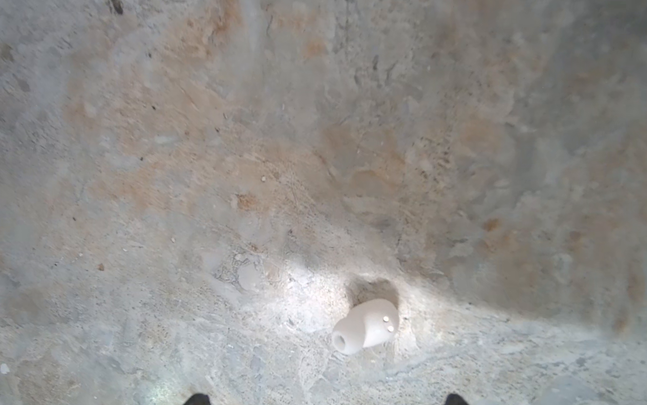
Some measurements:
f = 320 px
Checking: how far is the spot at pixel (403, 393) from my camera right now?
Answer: 5.4 in
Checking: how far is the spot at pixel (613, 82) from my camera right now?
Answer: 3.9 in
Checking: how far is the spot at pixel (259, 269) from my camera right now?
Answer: 5.5 in
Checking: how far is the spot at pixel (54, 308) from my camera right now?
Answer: 6.8 in
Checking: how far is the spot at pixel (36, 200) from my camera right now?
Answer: 6.2 in
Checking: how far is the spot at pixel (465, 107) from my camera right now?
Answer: 4.3 in
